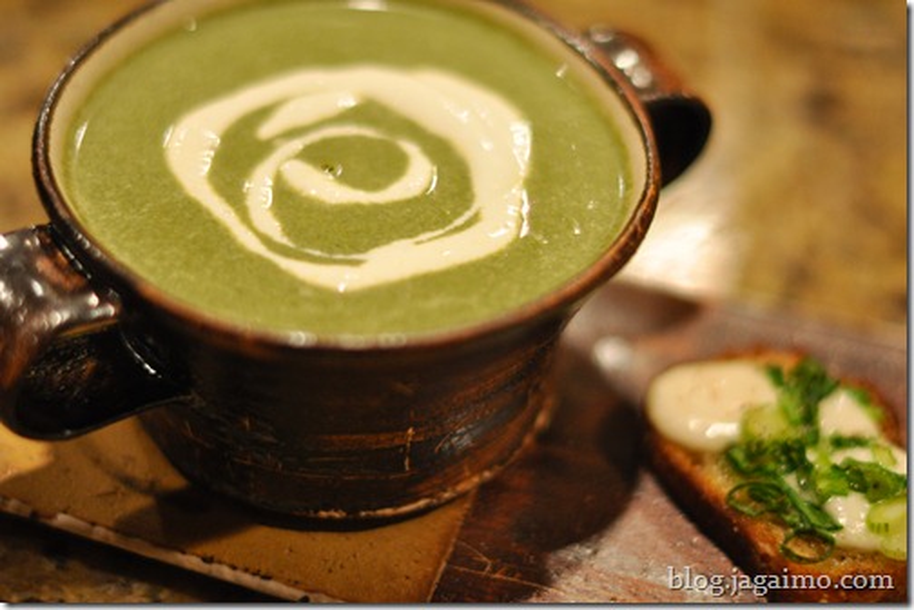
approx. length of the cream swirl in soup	0.07 metres
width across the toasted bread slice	0.06 metres
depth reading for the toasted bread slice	0.31 metres
